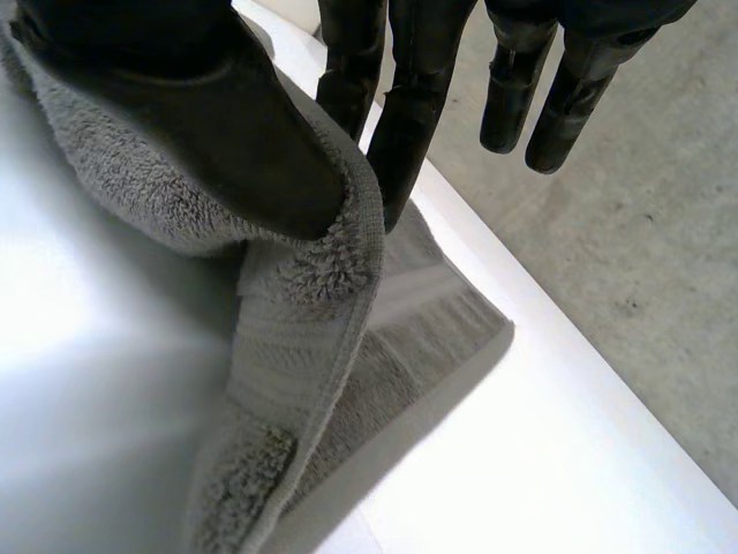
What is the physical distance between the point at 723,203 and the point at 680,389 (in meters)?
0.24

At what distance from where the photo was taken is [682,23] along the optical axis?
57.0 centimetres

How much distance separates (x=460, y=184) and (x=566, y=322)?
27.7 cm

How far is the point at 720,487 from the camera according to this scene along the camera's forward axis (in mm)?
550

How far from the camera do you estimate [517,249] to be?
699 mm

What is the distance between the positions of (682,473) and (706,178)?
0.36m

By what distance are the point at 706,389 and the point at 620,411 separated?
0.12 m

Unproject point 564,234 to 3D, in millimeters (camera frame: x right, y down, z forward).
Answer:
(290, -56, 658)

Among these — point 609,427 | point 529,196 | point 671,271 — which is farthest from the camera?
point 529,196

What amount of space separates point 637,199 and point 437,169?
308 millimetres

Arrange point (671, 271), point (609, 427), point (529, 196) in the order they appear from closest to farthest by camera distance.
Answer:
point (609, 427)
point (671, 271)
point (529, 196)

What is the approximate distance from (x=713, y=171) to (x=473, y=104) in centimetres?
34.8

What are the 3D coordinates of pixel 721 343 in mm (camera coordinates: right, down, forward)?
(436, 86, 550)

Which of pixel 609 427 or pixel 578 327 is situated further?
pixel 578 327

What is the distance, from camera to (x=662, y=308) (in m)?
0.59

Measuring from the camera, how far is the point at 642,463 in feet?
1.57

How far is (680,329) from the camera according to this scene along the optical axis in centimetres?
57.4

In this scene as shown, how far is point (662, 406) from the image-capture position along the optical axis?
58.6cm

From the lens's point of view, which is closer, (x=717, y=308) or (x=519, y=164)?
(x=717, y=308)

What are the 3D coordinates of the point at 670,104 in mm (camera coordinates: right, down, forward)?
(393, -217, 579)

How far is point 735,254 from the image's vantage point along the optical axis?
54.1 cm

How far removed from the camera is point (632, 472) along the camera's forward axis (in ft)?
1.48
